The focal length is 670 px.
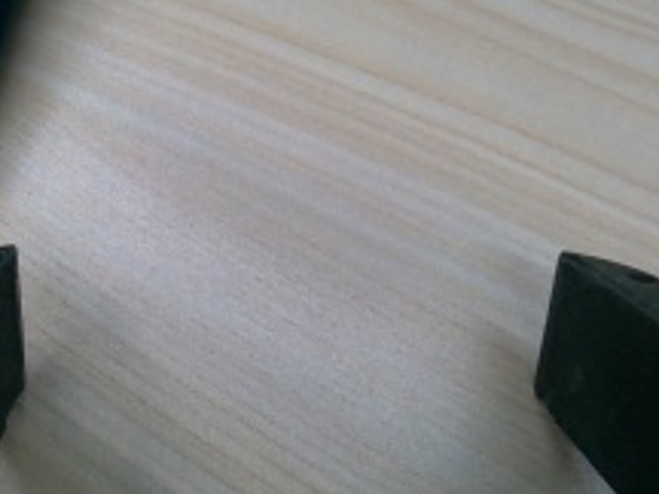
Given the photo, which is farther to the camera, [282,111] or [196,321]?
[282,111]

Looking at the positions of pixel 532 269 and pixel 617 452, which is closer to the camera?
pixel 617 452

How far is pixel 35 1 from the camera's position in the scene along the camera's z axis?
0.452ft

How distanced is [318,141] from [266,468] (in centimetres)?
6.2

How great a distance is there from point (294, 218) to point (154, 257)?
2.7 centimetres

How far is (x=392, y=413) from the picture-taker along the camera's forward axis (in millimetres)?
110

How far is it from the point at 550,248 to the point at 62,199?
9.0 cm

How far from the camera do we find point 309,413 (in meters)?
0.108

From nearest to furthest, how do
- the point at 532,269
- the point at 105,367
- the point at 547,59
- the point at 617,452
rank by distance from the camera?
the point at 617,452 → the point at 105,367 → the point at 532,269 → the point at 547,59

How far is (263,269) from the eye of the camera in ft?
0.386

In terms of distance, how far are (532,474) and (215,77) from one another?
0.303 feet

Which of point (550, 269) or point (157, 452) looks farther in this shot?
point (550, 269)

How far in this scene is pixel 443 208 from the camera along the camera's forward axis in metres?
0.129

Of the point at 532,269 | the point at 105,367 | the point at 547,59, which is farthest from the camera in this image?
the point at 547,59

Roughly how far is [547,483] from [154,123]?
0.093 m

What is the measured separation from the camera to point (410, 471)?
0.107m

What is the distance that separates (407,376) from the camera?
0.373ft

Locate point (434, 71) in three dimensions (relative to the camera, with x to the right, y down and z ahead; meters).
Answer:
(0.021, -0.037, 0.143)

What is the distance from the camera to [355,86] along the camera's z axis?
0.139m

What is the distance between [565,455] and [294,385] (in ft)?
0.143

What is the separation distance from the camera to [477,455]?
110mm

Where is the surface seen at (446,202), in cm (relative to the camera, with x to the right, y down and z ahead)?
(2.1, -0.8, 13.0)

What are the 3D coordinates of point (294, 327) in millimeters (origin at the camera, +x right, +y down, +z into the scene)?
(-6, 14, 114)
